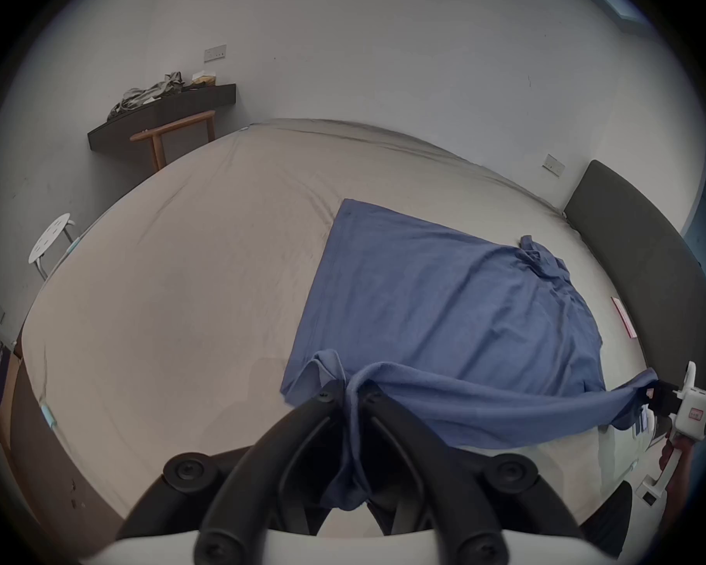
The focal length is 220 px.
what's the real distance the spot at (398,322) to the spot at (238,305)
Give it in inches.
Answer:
Approximately 7.7 in
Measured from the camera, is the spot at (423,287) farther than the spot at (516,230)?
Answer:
Nope
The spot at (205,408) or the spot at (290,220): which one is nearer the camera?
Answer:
The spot at (205,408)
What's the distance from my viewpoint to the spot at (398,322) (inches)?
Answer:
Approximately 10.2 in
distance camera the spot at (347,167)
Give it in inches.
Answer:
Approximately 22.3 in
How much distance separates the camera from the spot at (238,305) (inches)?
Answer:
Approximately 9.5 in
